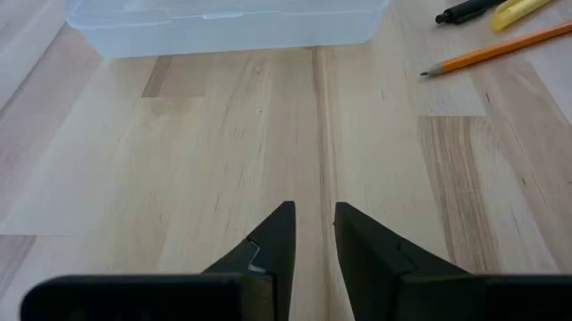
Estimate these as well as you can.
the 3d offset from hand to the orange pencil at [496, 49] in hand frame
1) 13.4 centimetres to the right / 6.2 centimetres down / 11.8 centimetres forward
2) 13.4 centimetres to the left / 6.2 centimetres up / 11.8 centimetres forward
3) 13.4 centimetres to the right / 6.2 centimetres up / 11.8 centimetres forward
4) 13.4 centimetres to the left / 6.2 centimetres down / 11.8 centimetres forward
3)

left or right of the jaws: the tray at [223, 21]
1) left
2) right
1)

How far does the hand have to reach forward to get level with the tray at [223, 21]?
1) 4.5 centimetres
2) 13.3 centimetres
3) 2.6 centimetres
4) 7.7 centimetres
2)

